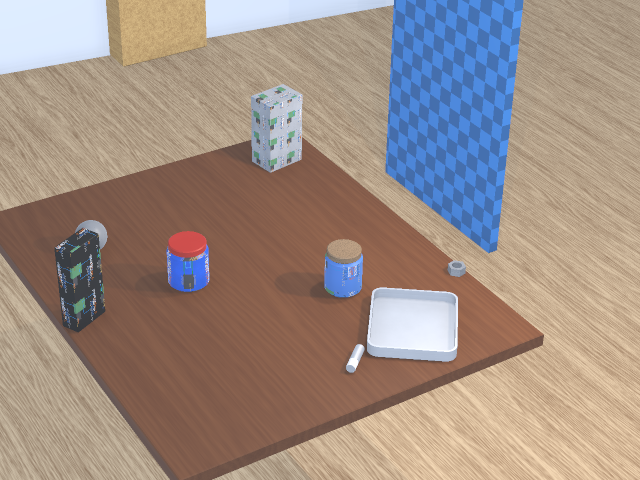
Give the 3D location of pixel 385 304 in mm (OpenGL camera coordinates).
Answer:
(130, -128, -2687)

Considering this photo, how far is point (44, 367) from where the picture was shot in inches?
140.57

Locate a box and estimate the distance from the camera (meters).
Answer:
[276, 127], 3.056 meters

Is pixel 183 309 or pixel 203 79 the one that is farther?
pixel 203 79

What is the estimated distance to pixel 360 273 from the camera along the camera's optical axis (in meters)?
2.693

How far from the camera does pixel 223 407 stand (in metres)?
2.426

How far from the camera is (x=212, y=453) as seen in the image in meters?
2.326

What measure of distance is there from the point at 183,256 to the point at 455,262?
1.837 feet

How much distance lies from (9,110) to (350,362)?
259.7 centimetres

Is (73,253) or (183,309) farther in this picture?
(183,309)

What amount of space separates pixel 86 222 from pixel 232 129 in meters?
1.895

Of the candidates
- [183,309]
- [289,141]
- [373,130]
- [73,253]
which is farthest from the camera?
[373,130]

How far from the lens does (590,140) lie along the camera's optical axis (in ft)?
15.205

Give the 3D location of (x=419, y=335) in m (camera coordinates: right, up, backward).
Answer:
(0.191, -0.183, -2.606)

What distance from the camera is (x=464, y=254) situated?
13.269 feet

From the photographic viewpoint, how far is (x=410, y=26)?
159.81 inches

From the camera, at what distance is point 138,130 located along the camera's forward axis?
4.639 metres

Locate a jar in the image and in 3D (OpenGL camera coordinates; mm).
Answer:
(343, 268), at (46, -56, -2663)

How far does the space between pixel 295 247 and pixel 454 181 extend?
1333 millimetres
